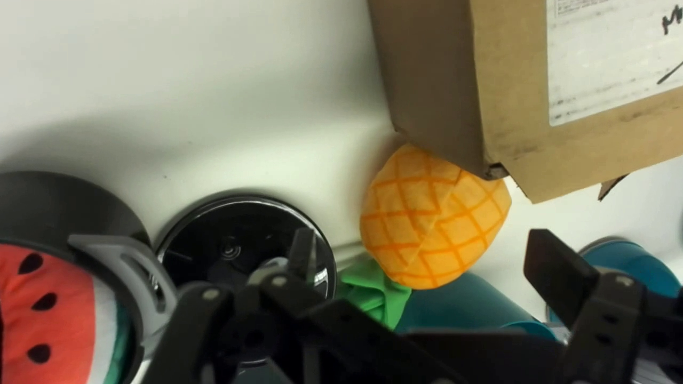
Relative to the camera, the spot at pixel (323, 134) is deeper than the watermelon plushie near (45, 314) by 8 cm.
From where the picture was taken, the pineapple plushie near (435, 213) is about 23 cm away.
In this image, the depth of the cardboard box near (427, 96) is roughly 20 cm.
